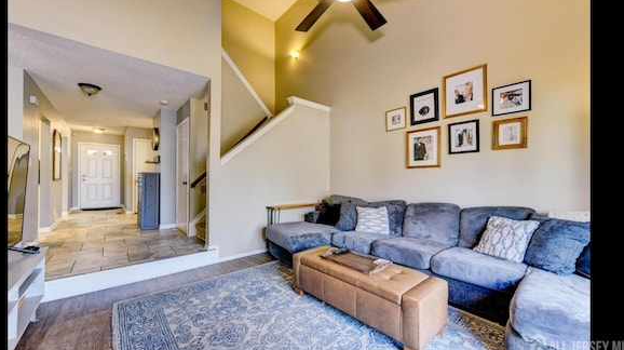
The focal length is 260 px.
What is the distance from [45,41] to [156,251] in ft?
8.59

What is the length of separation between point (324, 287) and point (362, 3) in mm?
3043

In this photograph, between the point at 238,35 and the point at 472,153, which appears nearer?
the point at 472,153

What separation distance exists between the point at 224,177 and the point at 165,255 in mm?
1234

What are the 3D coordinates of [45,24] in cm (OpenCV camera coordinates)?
(-255, -144, 236)

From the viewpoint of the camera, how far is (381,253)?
2914 millimetres

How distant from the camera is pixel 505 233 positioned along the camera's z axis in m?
2.45

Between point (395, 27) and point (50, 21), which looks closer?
point (50, 21)

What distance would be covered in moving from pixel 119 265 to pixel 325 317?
239 cm

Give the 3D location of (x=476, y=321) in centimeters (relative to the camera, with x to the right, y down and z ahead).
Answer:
(134, 120, 222)

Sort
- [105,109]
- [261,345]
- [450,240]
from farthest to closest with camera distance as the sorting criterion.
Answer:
1. [105,109]
2. [450,240]
3. [261,345]

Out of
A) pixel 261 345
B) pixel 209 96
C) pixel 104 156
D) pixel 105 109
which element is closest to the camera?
pixel 261 345

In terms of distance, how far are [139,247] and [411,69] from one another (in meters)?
4.49

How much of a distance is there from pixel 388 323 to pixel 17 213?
3.09 metres

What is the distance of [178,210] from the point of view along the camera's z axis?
4.95m

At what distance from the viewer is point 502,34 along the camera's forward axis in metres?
2.86

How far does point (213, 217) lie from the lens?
3.50 metres

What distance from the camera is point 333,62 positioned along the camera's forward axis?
15.5 feet

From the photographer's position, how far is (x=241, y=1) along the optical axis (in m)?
5.51

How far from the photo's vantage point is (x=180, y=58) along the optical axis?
3.22 metres

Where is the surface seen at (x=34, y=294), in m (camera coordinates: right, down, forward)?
(-2.31, 0.99, 2.05)

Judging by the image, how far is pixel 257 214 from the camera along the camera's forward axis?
13.0ft

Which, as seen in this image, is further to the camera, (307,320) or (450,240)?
(450,240)
